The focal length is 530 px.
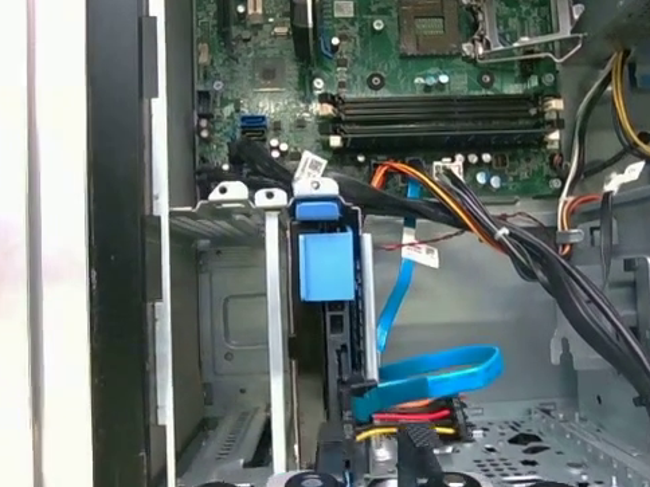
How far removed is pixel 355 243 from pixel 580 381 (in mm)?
221

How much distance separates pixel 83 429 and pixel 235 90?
0.248m

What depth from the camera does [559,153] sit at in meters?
0.344

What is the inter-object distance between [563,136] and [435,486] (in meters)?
0.313

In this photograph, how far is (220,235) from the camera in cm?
34.0

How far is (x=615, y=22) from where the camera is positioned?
0.305 metres

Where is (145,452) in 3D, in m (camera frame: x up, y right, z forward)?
(-0.074, -0.063, 0.188)

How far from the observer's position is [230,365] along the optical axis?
14.08 inches

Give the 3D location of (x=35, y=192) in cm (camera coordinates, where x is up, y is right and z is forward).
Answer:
(3.5, -19.8, 36.8)

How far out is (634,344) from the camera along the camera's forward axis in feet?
0.797

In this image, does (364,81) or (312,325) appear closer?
(312,325)

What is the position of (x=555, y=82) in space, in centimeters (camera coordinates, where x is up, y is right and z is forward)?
(11.0, 15.7, 35.6)

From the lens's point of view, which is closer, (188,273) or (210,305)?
(188,273)

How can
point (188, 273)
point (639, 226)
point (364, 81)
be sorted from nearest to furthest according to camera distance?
1. point (639, 226)
2. point (188, 273)
3. point (364, 81)

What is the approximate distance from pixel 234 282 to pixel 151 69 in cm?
18.6

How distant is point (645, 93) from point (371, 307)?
0.950 feet

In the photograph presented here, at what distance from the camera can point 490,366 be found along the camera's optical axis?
0.213 meters

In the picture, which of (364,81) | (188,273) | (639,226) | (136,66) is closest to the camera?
(136,66)

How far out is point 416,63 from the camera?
35.7 cm

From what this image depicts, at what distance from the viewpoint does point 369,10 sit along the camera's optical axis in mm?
359

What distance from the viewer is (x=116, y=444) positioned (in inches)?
7.35

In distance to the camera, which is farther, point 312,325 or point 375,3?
point 375,3

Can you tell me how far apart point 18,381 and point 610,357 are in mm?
360
